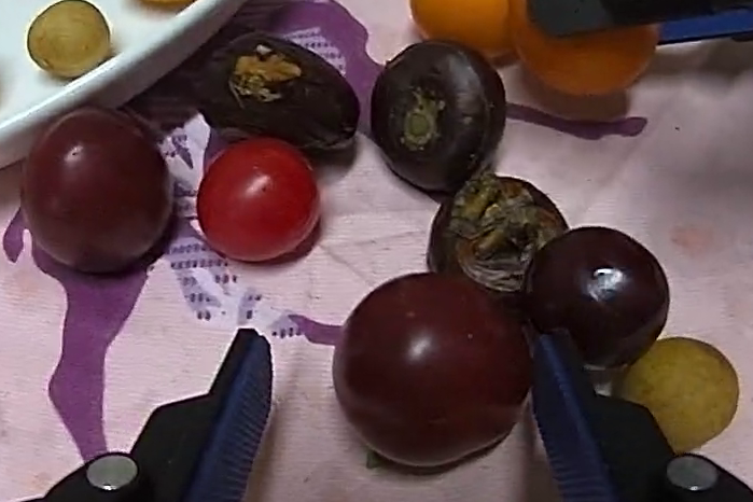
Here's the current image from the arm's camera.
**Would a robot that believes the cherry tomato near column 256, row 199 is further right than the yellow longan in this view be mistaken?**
yes

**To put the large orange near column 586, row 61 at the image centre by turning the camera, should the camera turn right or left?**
right

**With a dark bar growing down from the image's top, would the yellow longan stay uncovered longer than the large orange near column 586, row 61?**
yes

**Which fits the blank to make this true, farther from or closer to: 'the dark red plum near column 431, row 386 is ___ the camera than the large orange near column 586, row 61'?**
closer to

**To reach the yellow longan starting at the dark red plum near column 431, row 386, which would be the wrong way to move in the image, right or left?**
left

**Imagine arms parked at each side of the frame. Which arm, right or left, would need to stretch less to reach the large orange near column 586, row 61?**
right

